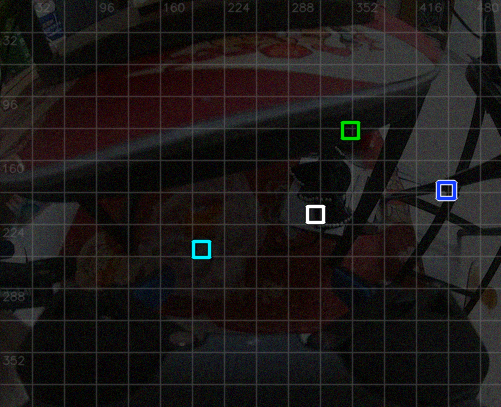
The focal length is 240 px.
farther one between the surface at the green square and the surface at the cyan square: The surface at the cyan square
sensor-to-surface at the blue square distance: 27.4 cm
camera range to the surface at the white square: 53.6 cm
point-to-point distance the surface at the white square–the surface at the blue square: 30.2 cm
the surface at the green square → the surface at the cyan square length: 44.3 cm
